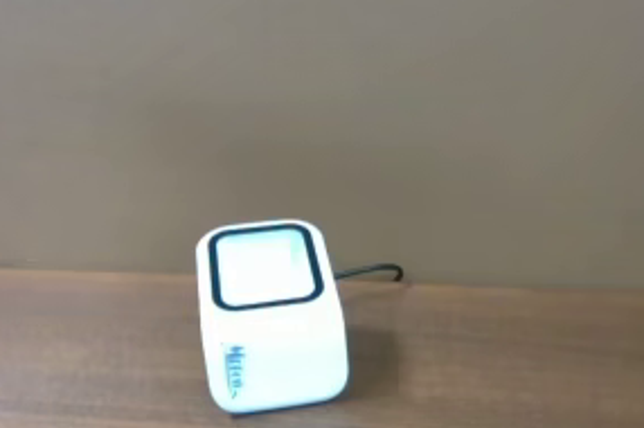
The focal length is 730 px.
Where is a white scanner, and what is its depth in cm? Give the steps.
Position in the image: (271, 311)
Edge pixels: (202, 323), (340, 306)
Size in pixels = √((340 - 202)² + (323 - 306)²) = 139 px
Real size ≈ 8.9 cm
Depth = focal length · real size / size in pixels = 730 · 8.9 / 139 = 46.7 cm
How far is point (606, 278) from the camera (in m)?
0.628
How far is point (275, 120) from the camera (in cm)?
61.6
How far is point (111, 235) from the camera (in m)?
0.693
